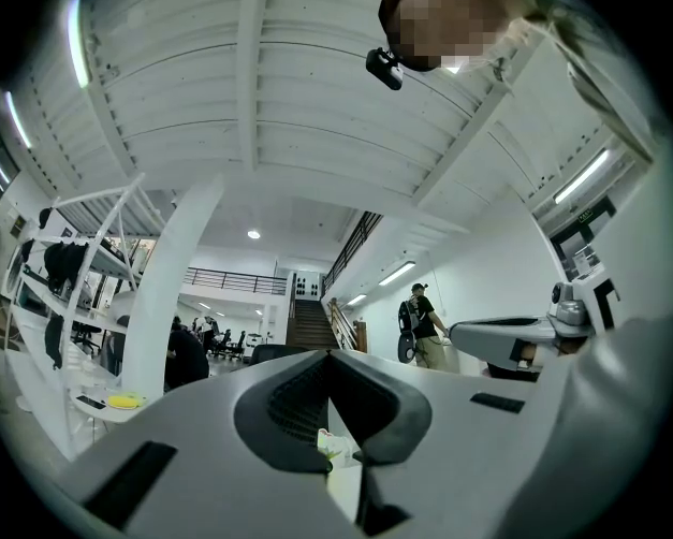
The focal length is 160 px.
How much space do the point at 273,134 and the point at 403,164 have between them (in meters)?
1.397

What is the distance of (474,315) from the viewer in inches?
78.88

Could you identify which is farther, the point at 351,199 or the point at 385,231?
the point at 385,231

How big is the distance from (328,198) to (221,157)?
1.326 meters

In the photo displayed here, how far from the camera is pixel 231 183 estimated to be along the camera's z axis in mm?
1427

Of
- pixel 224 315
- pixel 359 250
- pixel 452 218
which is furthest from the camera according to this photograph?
pixel 224 315

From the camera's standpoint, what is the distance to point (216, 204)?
137.4 centimetres

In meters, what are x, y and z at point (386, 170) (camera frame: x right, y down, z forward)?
(0.580, -1.129, 1.641)

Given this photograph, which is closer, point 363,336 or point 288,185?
point 288,185

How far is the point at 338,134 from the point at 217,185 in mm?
1314

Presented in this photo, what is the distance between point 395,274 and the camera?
130.74 inches

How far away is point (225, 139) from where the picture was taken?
1.180 meters

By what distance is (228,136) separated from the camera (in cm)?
116.5

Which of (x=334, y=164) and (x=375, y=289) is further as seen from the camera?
(x=375, y=289)

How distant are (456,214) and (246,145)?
292.5 centimetres

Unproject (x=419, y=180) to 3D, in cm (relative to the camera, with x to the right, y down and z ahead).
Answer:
(102.2, -108.8, 173.9)

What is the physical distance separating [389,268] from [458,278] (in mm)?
1668

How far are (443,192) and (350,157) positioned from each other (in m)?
1.344

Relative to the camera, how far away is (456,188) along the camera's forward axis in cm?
175.8

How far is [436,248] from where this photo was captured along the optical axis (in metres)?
2.937

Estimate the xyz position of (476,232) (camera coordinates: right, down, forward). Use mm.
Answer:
(2246, -595, 2133)

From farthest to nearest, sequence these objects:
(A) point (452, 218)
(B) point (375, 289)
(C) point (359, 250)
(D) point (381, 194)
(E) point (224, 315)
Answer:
(E) point (224, 315)
(B) point (375, 289)
(C) point (359, 250)
(A) point (452, 218)
(D) point (381, 194)

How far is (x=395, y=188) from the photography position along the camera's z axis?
6.141ft
